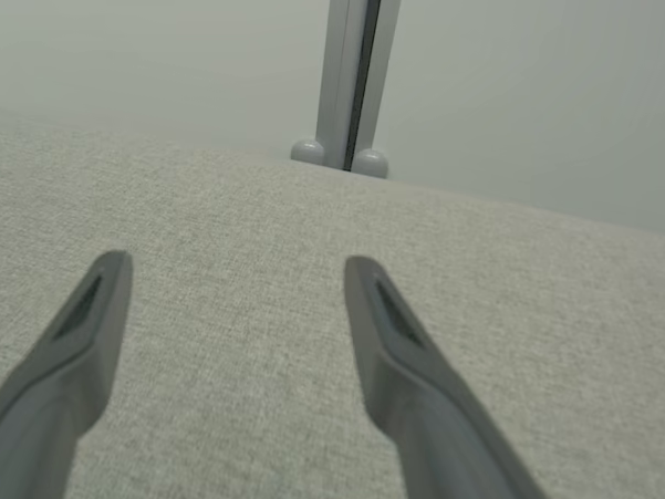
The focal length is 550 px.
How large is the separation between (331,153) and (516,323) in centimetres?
42.1

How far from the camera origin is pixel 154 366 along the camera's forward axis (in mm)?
172

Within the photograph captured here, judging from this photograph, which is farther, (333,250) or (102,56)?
(102,56)

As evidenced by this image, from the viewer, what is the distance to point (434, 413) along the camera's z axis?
0.076 m

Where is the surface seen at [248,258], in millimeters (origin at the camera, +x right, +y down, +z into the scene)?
(-36, 3, 228)

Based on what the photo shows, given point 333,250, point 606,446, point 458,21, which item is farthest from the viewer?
point 458,21

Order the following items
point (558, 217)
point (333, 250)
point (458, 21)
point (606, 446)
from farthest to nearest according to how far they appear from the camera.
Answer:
point (458, 21), point (558, 217), point (333, 250), point (606, 446)

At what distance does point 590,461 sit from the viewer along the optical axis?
17.3 cm

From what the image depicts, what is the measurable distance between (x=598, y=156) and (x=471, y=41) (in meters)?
0.164

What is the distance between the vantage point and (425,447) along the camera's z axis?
0.244 ft

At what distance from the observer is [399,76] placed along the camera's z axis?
55.1 cm

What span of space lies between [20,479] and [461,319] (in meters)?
0.178

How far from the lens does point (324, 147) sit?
60.9 centimetres

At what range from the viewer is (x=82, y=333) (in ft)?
0.260

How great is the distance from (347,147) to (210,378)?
0.481 m

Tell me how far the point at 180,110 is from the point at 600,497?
57.3 cm

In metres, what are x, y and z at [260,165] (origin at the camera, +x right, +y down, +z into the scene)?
(-0.042, -0.050, 0.314)

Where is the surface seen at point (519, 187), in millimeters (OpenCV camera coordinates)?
(188, -64, 589)

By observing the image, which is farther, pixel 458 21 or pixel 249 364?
pixel 458 21

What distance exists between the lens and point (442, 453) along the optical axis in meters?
0.073

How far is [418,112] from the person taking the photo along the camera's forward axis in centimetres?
56.8

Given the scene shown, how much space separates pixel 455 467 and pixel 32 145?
31.5cm
